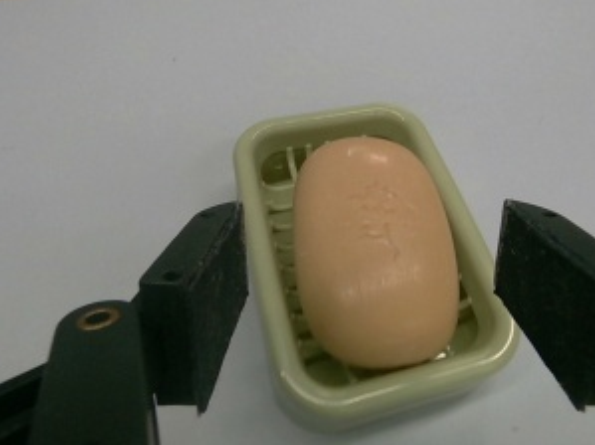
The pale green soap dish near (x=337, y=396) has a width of 3 inches.
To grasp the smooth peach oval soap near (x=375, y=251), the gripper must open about 2 inches.
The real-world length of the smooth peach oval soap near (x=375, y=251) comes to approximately 3 inches.
